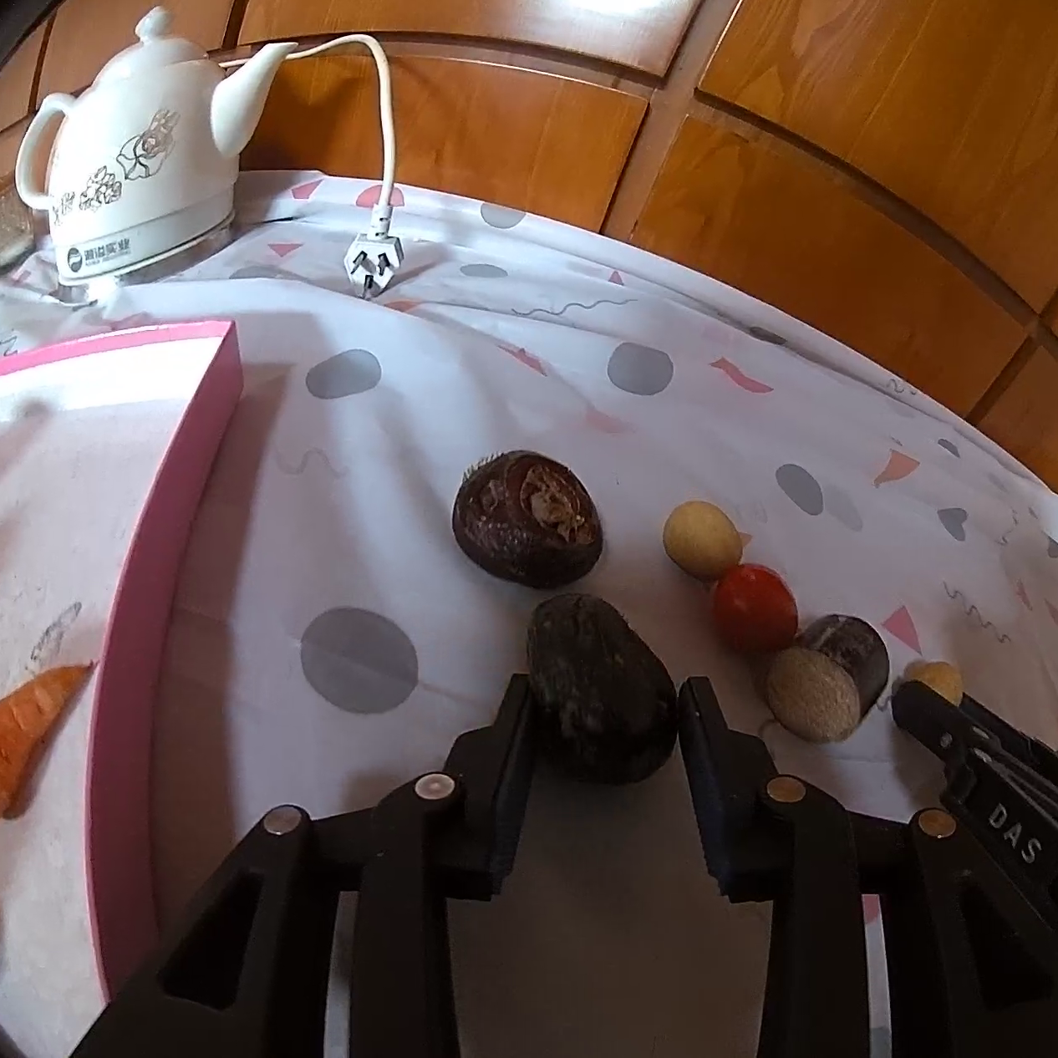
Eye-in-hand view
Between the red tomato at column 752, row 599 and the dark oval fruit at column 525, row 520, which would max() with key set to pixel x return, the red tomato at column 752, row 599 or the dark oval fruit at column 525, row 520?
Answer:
the red tomato
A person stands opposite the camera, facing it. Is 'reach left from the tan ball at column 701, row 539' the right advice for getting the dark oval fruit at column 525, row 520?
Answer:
no
